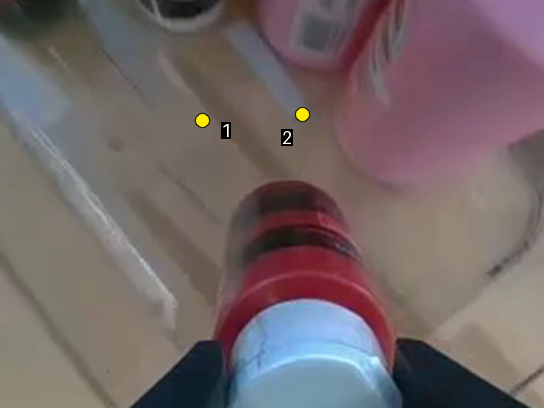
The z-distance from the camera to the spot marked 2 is 0.249 meters.
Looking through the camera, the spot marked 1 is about 0.247 meters away.
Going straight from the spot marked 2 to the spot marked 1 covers 0.037 meters.
